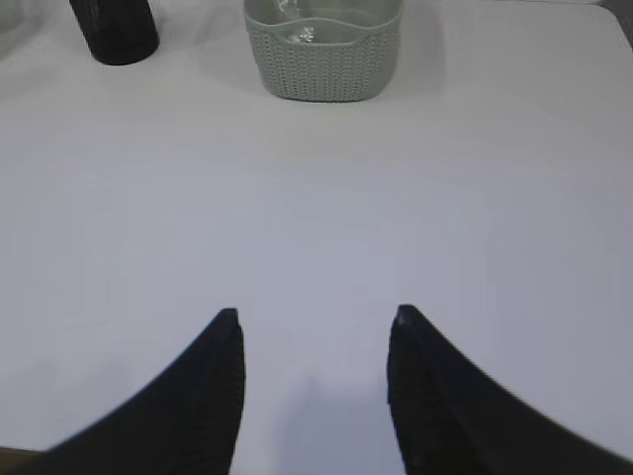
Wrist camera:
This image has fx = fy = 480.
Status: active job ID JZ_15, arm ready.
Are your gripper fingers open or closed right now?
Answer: Open
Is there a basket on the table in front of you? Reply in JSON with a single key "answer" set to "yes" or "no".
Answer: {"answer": "yes"}
Tell me the depth offset from the surface at [12, 445] to the surface at [33, 129]. [centimetres] Answer in a sentence.
Answer: Relative to the surface at [12, 445], the surface at [33, 129] is further back by 18.0 cm.
Can you tell how far the green basket at [321, 64] is from the camera (centimetres)? Answer in a sentence.
Answer: In camera coordinates, the green basket at [321, 64] has a depth of 46.2 cm.
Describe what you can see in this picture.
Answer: Two dark gripper fingers reach over a mostly bare white tabletop, with a grey-green textured basket and a black object near the far edge.
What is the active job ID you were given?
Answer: JZ_15
Find the depth of the surface at [467, 410]. [centimetres] Answer in a sentence.
Answer: The surface at [467, 410] has a depth from the camera of 7.5 cm.
